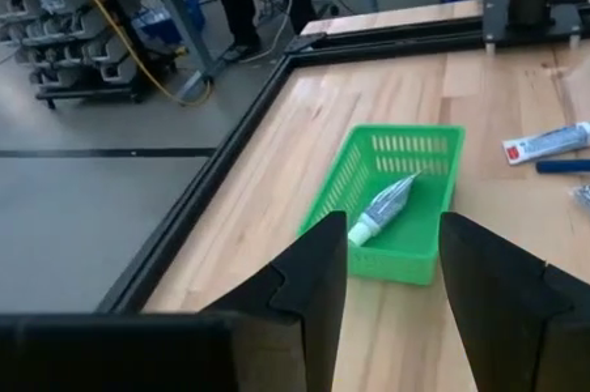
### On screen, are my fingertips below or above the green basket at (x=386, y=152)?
Below

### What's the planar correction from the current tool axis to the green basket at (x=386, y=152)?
Right 1.9cm, then down 8.4cm

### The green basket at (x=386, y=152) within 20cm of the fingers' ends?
No

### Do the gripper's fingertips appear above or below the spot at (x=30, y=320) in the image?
Above

